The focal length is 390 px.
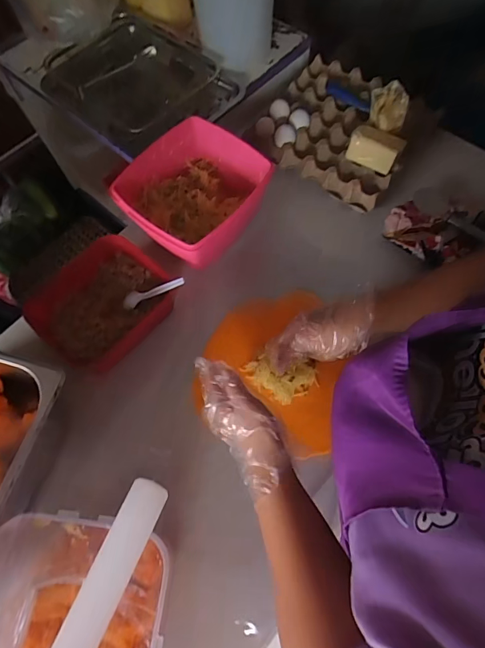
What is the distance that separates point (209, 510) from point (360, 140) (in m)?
0.64

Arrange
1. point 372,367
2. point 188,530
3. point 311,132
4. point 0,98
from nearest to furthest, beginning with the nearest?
point 372,367, point 188,530, point 311,132, point 0,98

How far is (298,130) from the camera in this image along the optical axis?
75.0 centimetres

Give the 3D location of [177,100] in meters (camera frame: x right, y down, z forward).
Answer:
(-0.124, -0.424, 0.744)

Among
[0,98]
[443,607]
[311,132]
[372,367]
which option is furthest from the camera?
[0,98]

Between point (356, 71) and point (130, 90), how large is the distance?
45.2cm

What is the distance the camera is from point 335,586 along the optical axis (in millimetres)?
343

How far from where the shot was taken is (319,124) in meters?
0.76

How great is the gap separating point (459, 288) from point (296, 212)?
0.35 m

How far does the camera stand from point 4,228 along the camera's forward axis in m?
1.17

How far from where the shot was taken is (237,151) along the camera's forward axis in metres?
0.66

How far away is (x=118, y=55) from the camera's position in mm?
820

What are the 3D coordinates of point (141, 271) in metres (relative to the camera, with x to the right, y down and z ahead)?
(-0.170, -0.088, 0.656)

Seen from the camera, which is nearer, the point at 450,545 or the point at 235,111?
the point at 450,545

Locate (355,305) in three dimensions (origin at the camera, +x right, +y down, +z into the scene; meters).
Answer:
(0.135, -0.022, 0.468)

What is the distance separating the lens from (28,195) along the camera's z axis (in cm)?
119.8

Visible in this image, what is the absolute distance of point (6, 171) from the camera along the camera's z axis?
45.46 inches

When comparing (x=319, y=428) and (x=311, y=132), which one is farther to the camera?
(x=311, y=132)

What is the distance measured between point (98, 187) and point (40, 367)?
0.76m

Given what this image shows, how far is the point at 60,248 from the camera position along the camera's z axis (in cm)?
116.6

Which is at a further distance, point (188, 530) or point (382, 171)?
point (382, 171)

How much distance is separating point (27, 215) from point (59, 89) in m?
0.55

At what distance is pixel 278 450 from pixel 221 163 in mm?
514
